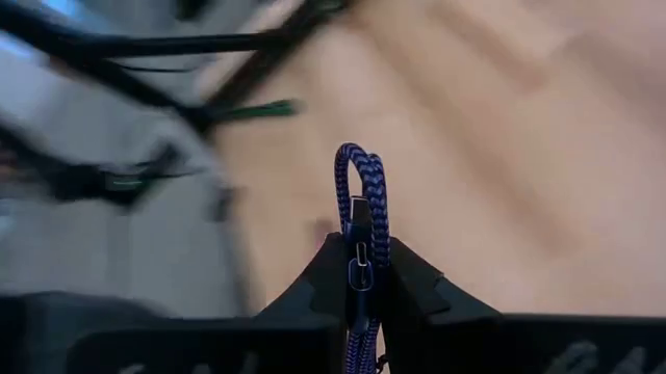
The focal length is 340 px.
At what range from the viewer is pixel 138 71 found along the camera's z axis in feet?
1.713

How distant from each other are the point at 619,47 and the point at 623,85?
0.132 feet

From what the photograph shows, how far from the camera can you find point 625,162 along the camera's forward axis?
273 mm

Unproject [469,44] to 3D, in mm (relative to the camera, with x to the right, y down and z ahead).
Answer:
(160, -169, 388)

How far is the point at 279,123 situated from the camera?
53.5 cm

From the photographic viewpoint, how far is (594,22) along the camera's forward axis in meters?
0.320

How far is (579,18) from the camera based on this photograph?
0.329 meters

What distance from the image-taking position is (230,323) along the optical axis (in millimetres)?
35

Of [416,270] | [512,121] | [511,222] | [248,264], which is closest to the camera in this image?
[416,270]

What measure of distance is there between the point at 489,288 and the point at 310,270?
0.276 meters

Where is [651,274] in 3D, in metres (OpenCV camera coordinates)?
(0.235, 0.063, 0.245)

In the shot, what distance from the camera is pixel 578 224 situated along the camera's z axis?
0.914ft

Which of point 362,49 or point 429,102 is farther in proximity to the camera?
point 362,49

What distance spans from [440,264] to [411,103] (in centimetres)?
19.5

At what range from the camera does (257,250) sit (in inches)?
18.68

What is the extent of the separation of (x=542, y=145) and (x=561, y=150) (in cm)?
1.6

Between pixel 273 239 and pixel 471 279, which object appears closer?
pixel 471 279
